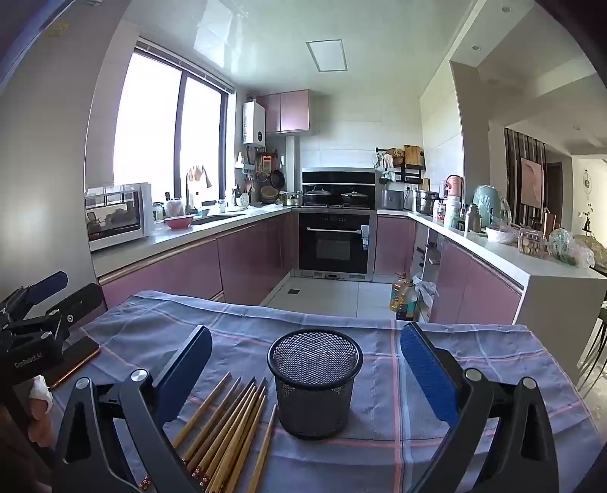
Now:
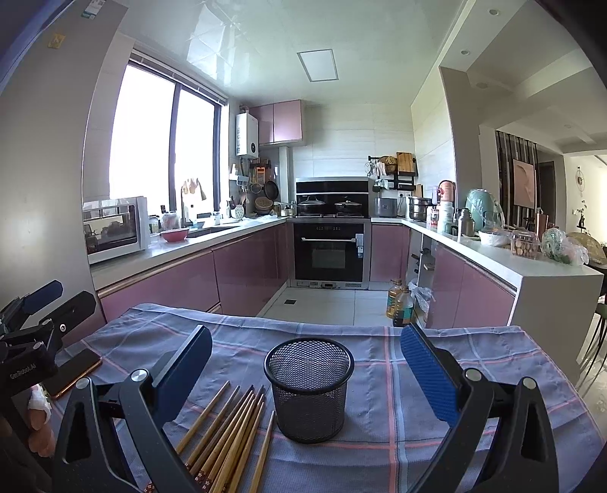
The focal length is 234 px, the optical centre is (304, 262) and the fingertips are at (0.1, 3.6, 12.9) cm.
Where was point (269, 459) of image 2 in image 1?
[270, 456]
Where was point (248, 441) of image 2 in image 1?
[248, 435]
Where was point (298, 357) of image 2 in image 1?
[303, 348]
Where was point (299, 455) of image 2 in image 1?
[301, 452]
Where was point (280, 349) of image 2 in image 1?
[284, 340]
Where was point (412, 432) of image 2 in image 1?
[418, 431]
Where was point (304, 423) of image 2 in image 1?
[307, 419]
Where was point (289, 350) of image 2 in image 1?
[294, 342]
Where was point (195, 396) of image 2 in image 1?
[195, 387]
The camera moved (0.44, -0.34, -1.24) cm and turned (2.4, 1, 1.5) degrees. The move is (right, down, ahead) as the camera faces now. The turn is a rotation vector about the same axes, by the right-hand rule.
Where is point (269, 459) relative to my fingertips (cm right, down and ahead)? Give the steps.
Match in image 1: (270, 456)
Lens distortion: too large to triangulate
Estimated depth ~ 17.3 cm
Right of the camera ~ -3.6 cm
Down from the camera ~ 20.2 cm
From the fingertips = (right, down, depth) - fingertips = (-3.6, 20.2, 17.3) - (0.1, 3.6, 12.9) = (-3.7, 16.6, 4.4) cm
Would the fingertips close on that exact spot? no
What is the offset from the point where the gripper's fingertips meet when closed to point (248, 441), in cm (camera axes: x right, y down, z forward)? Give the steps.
Match in image 1: (248, 435)
Lens distortion: too large to triangulate
Estimated depth ~ 19.3 cm
Right of the camera ~ -6.1 cm
Down from the camera ~ 19.4 cm
From the fingertips = (right, down, depth) - fingertips = (-6.1, 19.4, 19.3) - (0.1, 3.6, 12.9) = (-6.2, 15.8, 6.4) cm
Would the fingertips close on that exact spot? no
